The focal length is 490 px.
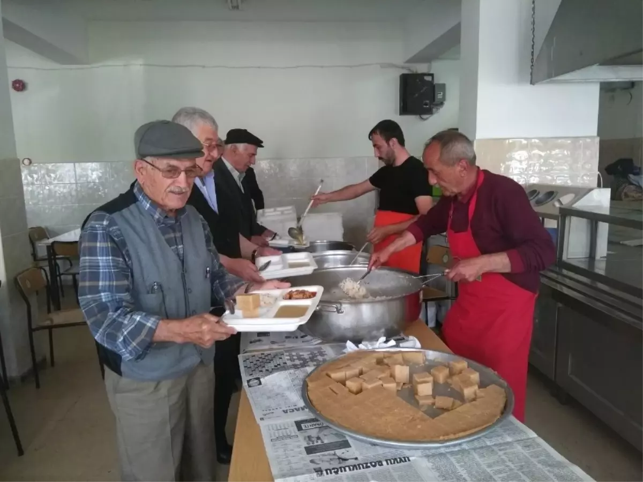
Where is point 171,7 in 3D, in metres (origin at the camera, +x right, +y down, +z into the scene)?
(-1.54, -2.40, 5.07)

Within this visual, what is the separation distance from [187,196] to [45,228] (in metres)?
4.97

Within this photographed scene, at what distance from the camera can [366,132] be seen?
5.65 meters

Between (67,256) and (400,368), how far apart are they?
4.17 m

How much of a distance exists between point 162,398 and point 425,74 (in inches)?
193

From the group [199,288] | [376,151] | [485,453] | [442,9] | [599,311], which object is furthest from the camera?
[442,9]

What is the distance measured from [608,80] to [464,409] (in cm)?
266

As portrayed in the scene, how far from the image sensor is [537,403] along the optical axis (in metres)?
2.92

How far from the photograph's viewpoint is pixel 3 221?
327cm

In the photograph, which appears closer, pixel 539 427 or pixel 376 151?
pixel 539 427

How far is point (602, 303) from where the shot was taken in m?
2.45

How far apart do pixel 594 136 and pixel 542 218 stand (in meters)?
0.92

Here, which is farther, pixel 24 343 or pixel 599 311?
pixel 24 343

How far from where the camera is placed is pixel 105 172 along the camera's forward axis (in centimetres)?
549

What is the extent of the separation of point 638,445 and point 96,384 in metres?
3.18

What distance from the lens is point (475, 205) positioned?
1.91 meters

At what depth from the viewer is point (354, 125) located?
564 cm

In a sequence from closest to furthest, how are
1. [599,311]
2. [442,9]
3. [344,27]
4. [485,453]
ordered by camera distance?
[485,453] < [599,311] < [442,9] < [344,27]

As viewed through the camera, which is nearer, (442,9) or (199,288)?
(199,288)

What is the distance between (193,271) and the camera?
4.93 ft

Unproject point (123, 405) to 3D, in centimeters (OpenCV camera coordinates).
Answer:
(-58, 48, 144)

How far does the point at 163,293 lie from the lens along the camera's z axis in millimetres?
1417

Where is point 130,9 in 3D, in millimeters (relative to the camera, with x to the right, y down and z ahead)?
(-1974, -2395, 5102)
